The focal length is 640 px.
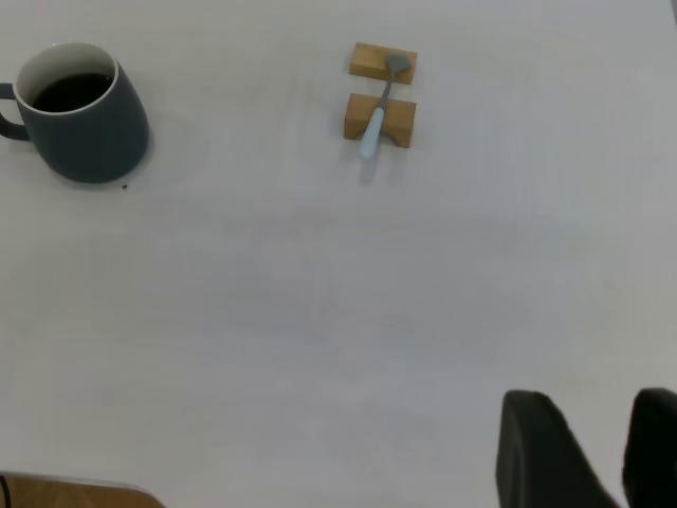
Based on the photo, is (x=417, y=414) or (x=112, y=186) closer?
(x=417, y=414)

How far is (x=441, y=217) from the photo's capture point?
568 millimetres

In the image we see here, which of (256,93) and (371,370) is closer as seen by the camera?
(371,370)

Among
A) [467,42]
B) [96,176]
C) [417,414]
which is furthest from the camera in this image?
[467,42]

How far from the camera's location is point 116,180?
574 millimetres

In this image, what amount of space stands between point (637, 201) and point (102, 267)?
18.53 inches

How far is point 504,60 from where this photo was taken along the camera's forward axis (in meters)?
0.665

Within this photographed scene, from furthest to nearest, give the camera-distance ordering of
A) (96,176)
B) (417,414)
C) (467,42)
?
(467,42), (96,176), (417,414)

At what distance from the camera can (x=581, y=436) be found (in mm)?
478

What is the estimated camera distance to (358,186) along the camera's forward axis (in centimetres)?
58.1

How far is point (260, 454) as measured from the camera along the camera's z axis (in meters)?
0.463

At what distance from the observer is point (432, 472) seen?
1.512 ft

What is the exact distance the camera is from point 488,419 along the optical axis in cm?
48.1

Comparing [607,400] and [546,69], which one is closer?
[607,400]

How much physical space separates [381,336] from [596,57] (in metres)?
0.392

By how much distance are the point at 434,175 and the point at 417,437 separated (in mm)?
241

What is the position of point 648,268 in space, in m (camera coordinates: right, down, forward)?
(0.268, 0.007, 0.552)

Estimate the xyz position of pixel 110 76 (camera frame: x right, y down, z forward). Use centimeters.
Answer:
(-18.9, -15.6, 55.2)

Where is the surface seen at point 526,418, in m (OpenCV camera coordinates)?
(0.033, 0.027, 0.109)

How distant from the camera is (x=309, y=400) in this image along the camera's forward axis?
1.585 feet

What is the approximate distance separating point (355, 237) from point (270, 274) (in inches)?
3.20

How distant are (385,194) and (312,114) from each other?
11.3 centimetres

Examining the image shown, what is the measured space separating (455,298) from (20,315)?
34.6 centimetres
